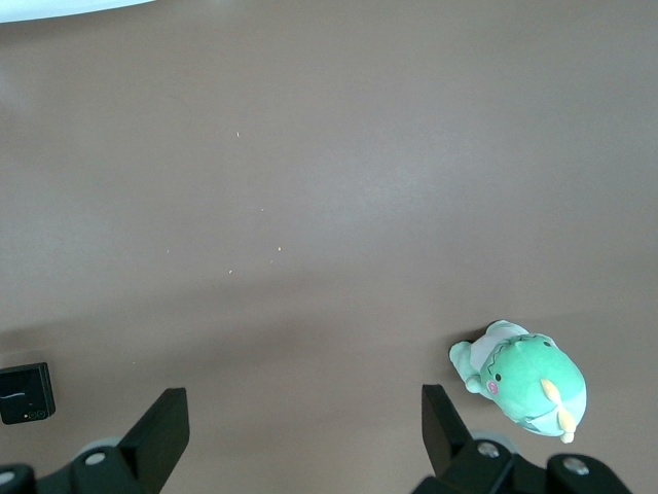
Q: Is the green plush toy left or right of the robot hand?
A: For the green plush toy, it's right.
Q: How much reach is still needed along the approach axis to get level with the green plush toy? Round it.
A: Close to 25 centimetres.
